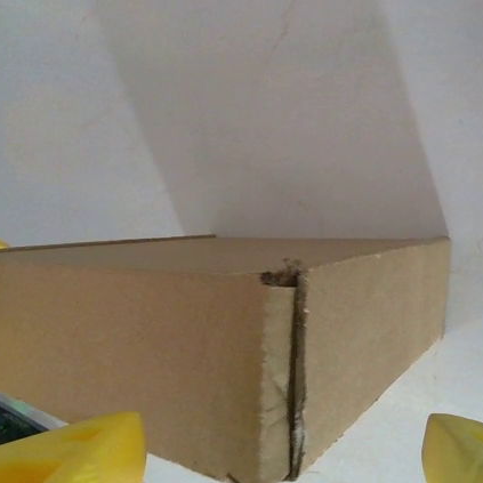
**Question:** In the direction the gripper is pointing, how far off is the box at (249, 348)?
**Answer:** 0.4 inches ahead.

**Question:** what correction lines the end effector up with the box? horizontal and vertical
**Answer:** Roughly 0.3 inches to the left and 0.6 inches up.

